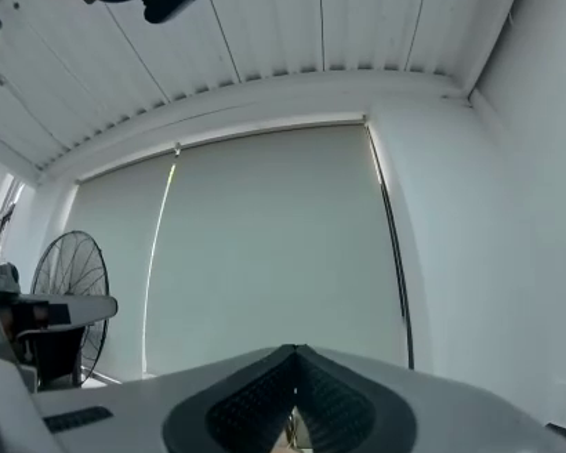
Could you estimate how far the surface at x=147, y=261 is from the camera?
The surface at x=147, y=261 sits about 1.48 meters away.

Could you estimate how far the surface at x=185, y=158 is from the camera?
The surface at x=185, y=158 sits about 1.84 meters away.

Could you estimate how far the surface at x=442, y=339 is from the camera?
The surface at x=442, y=339 sits about 0.76 meters away.

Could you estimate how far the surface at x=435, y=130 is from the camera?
The surface at x=435, y=130 sits about 1.27 meters away.

